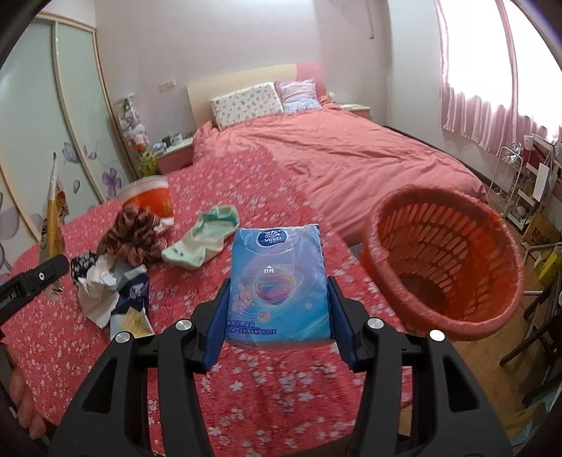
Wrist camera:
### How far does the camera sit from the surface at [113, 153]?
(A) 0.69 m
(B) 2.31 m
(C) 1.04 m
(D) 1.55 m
D

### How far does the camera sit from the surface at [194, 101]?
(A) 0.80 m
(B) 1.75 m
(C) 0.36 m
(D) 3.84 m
B

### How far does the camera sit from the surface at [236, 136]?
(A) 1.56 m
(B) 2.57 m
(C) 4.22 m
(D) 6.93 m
A

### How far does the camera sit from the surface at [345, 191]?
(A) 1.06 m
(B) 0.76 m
B

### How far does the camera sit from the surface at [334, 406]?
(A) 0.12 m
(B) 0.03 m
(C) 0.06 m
A

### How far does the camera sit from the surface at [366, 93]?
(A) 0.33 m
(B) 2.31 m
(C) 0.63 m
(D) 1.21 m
B

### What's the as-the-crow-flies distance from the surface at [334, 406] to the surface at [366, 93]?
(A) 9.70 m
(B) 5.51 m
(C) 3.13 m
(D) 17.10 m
C

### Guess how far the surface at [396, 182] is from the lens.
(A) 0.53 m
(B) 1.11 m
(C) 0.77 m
C

